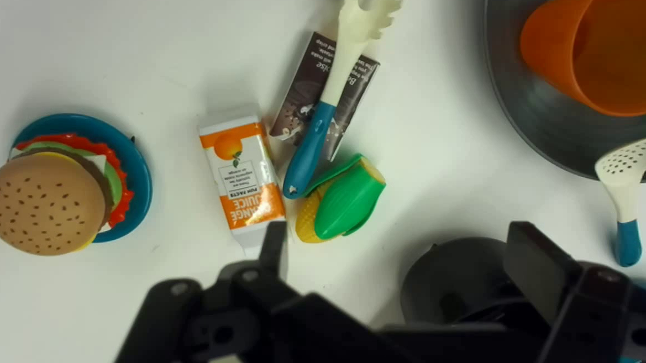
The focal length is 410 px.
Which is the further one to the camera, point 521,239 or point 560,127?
point 560,127

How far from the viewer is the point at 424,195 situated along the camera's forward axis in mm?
325

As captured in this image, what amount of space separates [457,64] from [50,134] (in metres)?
0.28

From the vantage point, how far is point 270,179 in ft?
0.84

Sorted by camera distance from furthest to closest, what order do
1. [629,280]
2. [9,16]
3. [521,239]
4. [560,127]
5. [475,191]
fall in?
[475,191] > [560,127] > [9,16] > [521,239] > [629,280]

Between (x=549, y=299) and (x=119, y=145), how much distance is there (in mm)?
264

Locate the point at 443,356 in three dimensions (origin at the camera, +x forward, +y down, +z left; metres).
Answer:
(0.088, 0.038, -0.026)

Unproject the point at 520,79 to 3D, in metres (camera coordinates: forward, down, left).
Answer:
(0.288, -0.072, -0.139)

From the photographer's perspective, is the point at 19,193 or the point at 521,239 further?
the point at 19,193

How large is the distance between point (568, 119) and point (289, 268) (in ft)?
0.80

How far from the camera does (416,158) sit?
31.3 cm

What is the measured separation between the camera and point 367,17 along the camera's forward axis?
0.25 metres

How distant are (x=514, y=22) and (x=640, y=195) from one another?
0.19 metres

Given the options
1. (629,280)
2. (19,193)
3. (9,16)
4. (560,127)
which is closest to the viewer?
(629,280)

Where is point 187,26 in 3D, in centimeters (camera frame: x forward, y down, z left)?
(26.5, -10.1, 8.9)

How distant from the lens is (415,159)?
31.3 centimetres

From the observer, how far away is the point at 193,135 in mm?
290

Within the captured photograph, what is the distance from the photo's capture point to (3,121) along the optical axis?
0.906 ft

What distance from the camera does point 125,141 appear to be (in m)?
0.28

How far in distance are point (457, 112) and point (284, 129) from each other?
13.0 centimetres

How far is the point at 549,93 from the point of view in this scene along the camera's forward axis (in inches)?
11.73

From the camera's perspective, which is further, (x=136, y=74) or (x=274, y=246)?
(x=136, y=74)

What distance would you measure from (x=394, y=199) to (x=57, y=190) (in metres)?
0.23
